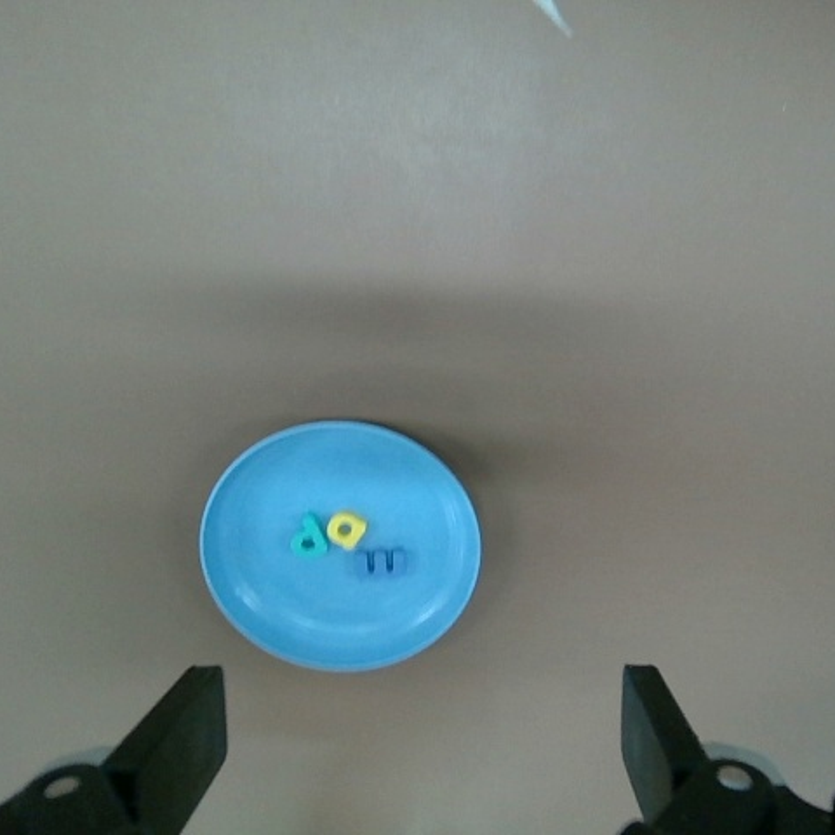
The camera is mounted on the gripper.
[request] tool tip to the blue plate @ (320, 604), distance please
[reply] Roughly 370 mm.
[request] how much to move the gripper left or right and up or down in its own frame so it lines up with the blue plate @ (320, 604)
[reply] 102 mm to the left; 105 mm down.
